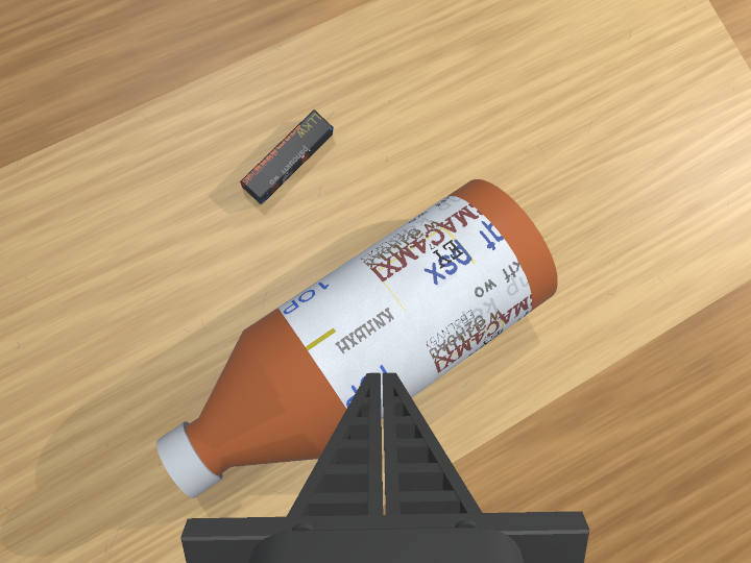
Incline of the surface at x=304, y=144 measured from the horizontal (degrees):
1
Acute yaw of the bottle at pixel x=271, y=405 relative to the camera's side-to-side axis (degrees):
34
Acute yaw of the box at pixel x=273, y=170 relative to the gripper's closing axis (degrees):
46
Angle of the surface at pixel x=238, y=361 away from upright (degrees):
31
